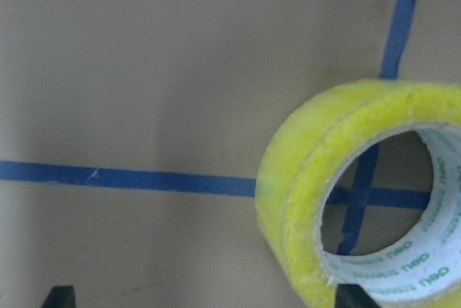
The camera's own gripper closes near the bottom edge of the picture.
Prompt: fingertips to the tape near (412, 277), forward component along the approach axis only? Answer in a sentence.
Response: Along where the gripper points, the separation between its tips and the tape near (412, 277) is 5.1 centimeters.

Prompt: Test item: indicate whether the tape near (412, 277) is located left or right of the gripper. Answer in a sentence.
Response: In this image, the tape near (412, 277) sits on the gripper's right.

